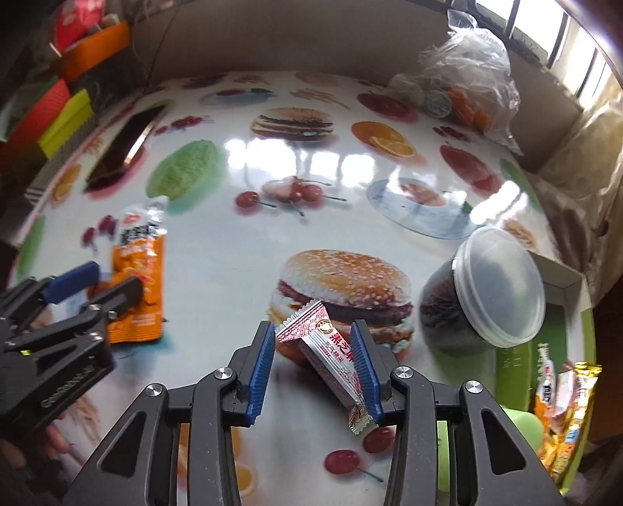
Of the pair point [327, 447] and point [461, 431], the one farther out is point [327, 447].
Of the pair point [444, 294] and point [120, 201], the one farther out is point [120, 201].
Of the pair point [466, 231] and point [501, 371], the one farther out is point [466, 231].
